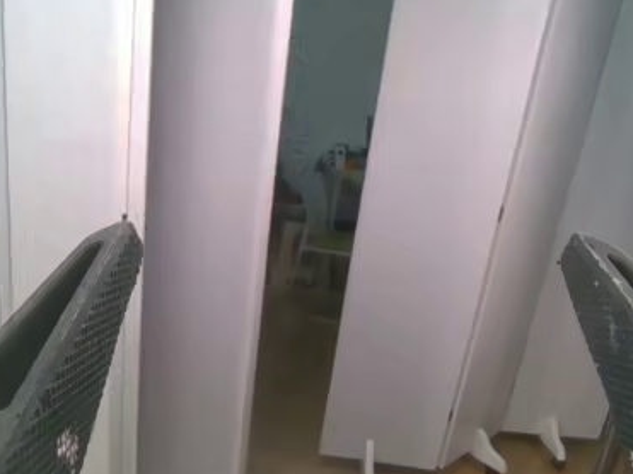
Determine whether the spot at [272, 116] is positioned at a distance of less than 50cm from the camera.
No.
